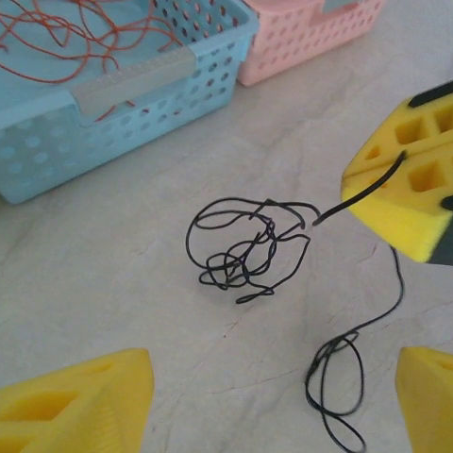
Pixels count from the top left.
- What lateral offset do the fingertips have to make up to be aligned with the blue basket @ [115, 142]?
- Best guess: 11.1 cm to the left.
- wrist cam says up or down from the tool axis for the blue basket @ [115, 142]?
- Up from the camera's view.
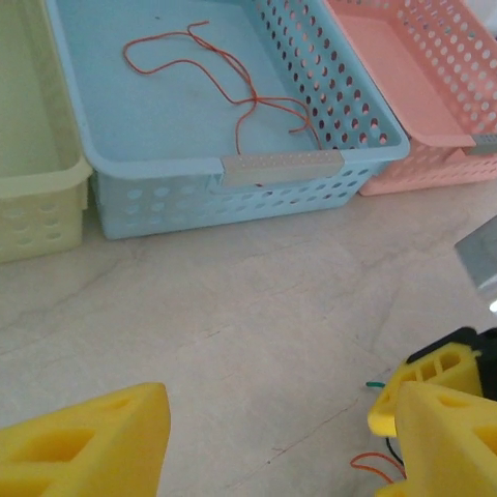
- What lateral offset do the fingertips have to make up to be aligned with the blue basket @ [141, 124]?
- Best guess: 10.6 cm to the left.
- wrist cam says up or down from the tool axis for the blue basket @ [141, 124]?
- Up from the camera's view.
